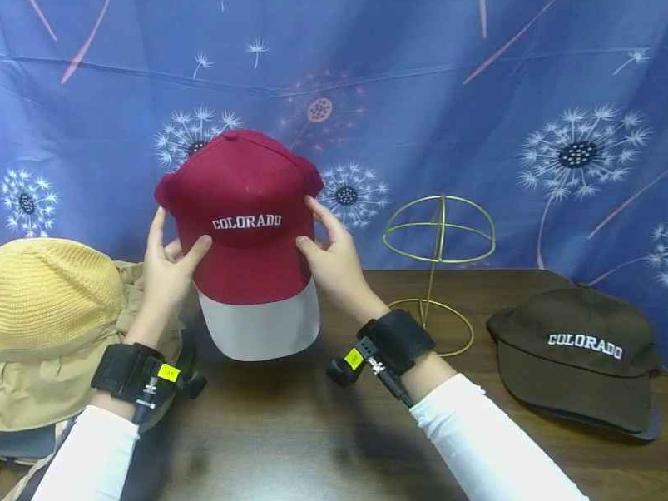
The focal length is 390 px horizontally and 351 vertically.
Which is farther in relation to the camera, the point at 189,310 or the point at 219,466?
the point at 189,310

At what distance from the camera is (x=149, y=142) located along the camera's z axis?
2.047 feet

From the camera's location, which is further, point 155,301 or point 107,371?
point 155,301

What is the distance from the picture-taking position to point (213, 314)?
0.543 meters

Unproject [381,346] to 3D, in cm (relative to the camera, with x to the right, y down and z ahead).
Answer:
(4.5, 10.7, 40.2)

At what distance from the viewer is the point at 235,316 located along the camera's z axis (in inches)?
21.20

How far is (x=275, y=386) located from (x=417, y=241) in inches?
17.41

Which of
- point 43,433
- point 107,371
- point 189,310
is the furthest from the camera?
point 189,310

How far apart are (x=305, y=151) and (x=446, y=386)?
1.549ft

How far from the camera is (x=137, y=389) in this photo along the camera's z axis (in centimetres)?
34.7

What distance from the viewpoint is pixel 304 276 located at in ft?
1.572

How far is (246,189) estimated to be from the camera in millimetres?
402

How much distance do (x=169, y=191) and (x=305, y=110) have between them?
300mm

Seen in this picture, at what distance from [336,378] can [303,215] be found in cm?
21.1

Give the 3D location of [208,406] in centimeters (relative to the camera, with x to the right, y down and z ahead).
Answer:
(-17.6, 24.5, 51.8)

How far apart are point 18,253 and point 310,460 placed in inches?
17.43

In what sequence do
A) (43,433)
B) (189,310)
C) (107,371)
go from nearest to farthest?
(107,371), (43,433), (189,310)

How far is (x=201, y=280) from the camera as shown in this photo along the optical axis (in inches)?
17.79

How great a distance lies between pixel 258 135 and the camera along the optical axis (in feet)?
1.405

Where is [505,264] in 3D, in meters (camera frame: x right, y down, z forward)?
(0.347, 0.033, 0.894)

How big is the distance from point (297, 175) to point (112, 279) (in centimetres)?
29.9

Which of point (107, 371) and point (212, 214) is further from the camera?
point (212, 214)

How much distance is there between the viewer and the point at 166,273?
40.8 centimetres
